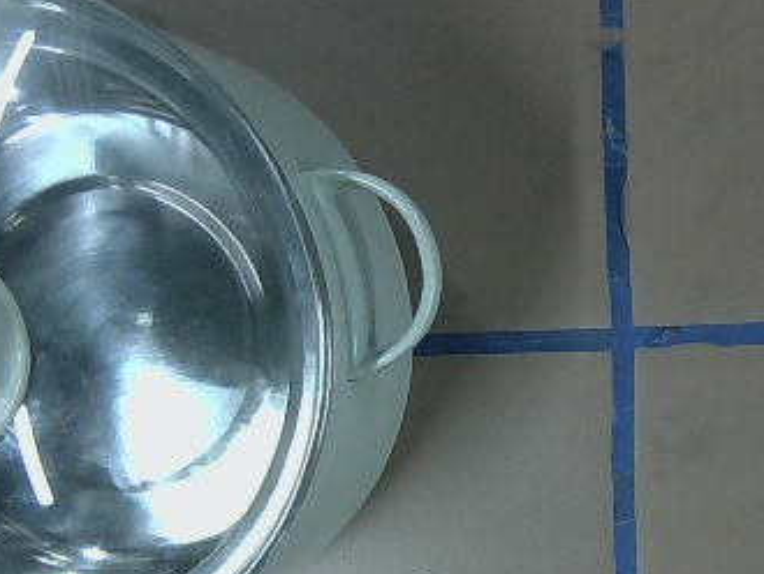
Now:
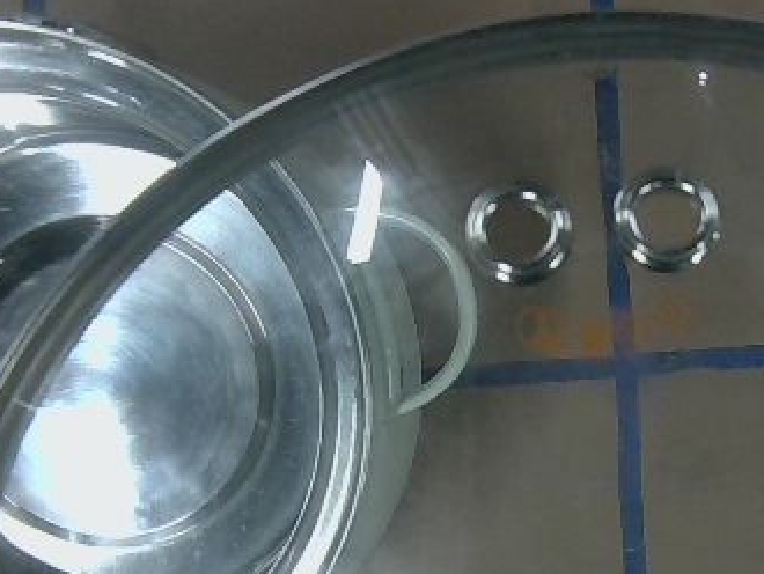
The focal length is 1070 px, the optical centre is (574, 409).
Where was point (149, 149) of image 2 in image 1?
[141, 111]
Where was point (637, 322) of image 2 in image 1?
[636, 296]
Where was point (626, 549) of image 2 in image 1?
[616, 524]
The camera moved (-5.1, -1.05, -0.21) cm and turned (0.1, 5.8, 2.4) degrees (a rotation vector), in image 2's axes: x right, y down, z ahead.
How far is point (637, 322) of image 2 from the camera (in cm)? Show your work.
In image 1: (636, 296)
Lens distortion: small
With the camera's turn undone = (636, 296) rotated by (-0.1, -5.8, -2.4) degrees = (523, 298)
Disparity in x = 523 − 637 = -114 px
Pixels from centre = 523 − 574 = -51 px
Depth = (focal length × move right − pixels from centre × move ahead) ÷ disparity = (1070 × (-5.1) − (-51) × (-0.21)) ÷ (-114) = (-5457 − 10.71) ÷ (-114) = -5467.71 ÷ (-114) = 48.0 cm
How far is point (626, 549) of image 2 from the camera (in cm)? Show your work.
In image 1: (616, 524)
Lens distortion: small
With the camera's turn undone = (616, 524) rotated by (-0.1, -5.8, -2.4) degrees = (512, 526)
Disparity in x = 512 − 626 = -114 px
Pixels from centre = 512 − 574 = -62 px
Depth = (focal length × move right − pixels from centre × move ahead) ÷ disparity = (1070 × (-5.1) − (-62) × (-0.21)) ÷ (-114) = (-5457 − 13.02) ÷ (-114) = -5470.02 ÷ (-114) = 48.0 cm
